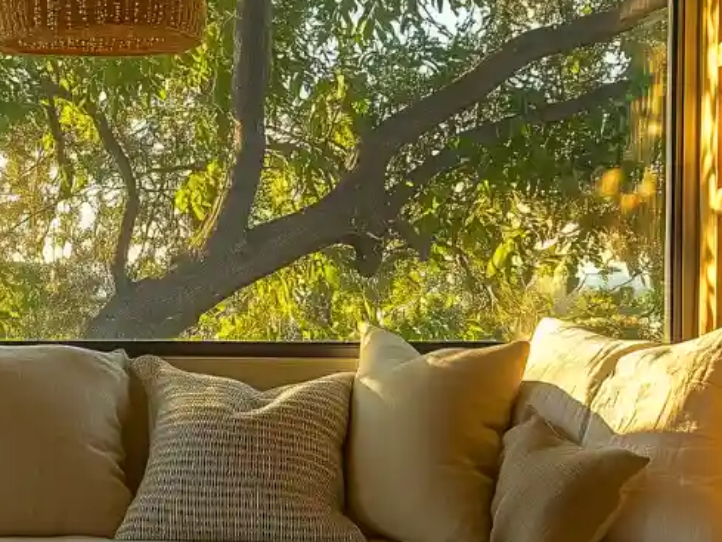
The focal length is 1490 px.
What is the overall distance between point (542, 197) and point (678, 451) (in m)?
0.99

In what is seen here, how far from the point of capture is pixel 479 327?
398 cm

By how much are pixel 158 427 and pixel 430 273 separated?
2.98 feet

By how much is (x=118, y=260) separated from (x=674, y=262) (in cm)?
144

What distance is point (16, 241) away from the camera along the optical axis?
12.5 feet

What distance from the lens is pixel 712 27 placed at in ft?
12.7

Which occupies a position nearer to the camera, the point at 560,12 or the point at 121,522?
the point at 121,522

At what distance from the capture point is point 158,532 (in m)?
3.30

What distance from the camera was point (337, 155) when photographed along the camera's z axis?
3.97m

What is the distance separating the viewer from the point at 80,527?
133 inches

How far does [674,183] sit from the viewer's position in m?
3.97

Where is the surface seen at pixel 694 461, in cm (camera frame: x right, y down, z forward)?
(68, 39, 319)

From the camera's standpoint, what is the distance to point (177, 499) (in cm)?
332

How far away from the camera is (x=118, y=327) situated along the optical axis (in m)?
3.88

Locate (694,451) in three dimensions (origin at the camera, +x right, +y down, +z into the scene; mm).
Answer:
(682, 373, 3194)

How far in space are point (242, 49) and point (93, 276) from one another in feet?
2.35

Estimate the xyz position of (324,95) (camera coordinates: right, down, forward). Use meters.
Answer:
(-0.10, -0.46, 3.95)

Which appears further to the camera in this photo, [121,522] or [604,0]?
[604,0]

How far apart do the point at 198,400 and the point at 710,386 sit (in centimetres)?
112

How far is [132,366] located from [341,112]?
877mm
